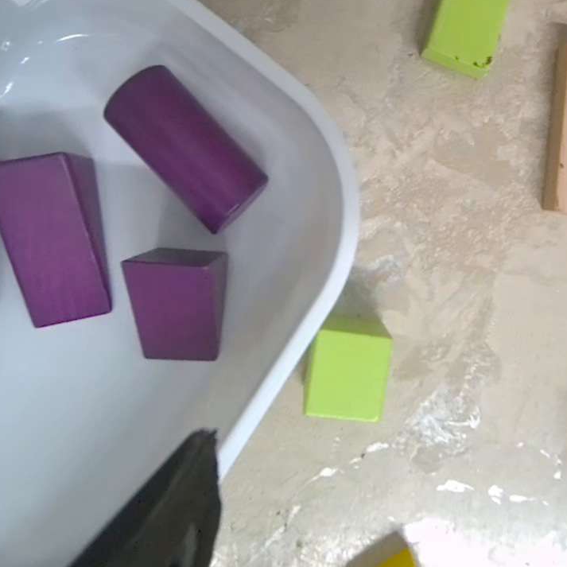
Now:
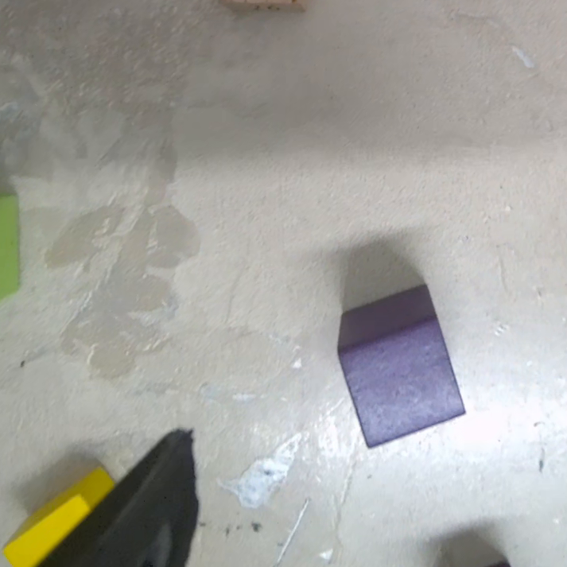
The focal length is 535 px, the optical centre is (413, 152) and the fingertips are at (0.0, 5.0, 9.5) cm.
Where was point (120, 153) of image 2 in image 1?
[456, 300]
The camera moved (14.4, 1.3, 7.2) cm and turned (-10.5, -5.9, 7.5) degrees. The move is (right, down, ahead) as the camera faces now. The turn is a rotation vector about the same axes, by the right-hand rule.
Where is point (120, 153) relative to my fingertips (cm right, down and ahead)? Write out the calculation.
Same point in image 1: (456, 300)
Lens distortion: small
Corrected for the turn = (456, 300) rotated by (10.5, 5.9, -7.5) degrees = (522, 190)
Disparity in x = 522 - 120 = 402 px
Pixels from centre = 522 - 413 = 109 px
Depth = (focal length * move right - pixels from centre * move ahead) / disparity = (535 * 14.4 - 109 * 7.2) / 402 = (7704 - 784.8) / 402 = 6919.2 / 402 = 17.2 cm
Right of the camera = (x - centre x) * depth / focal length = (120 - 413) * 17.2 / 535 = -9.4 cm
Down from the camera = (y - centre y) * depth / focal length = (153 - 152) * 17.2 / 535 = 0.0 cm
Offset = (right, down, depth) - fingertips = (-9.4, 0.0, 17.2) - (0.0, 5.0, 9.5) = (-9.4, -5.0, 7.7) cm
Is that point where the fingertips would close? no
